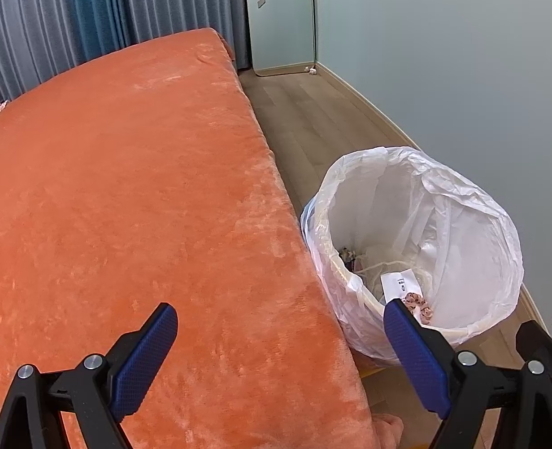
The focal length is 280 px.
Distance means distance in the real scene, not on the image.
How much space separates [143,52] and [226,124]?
2.933 feet

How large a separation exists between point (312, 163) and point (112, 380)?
114.2 centimetres

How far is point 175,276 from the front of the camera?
0.262 metres

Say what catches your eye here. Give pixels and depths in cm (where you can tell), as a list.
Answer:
- standing mirror (282,0)
- orange plush blanket (97,201): 34.3 cm

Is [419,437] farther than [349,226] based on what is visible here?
Yes

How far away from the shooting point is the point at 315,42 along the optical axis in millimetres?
1751

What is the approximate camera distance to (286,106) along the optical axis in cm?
147.8

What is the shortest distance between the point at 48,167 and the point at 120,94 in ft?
1.003

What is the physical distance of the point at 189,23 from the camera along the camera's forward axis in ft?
4.753

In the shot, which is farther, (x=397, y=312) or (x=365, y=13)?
(x=365, y=13)

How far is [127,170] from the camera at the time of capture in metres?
0.382

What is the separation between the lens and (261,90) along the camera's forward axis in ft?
5.353

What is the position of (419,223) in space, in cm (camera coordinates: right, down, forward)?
(21.4, -0.2, 37.4)

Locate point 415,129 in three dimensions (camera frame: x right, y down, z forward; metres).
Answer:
(0.633, -0.431, 1.095)

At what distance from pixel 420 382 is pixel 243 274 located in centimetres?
21.1

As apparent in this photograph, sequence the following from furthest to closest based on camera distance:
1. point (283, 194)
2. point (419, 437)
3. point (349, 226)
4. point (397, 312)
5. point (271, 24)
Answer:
point (271, 24) > point (419, 437) > point (349, 226) > point (283, 194) > point (397, 312)

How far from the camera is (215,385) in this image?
195mm

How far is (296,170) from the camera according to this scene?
111.7 cm
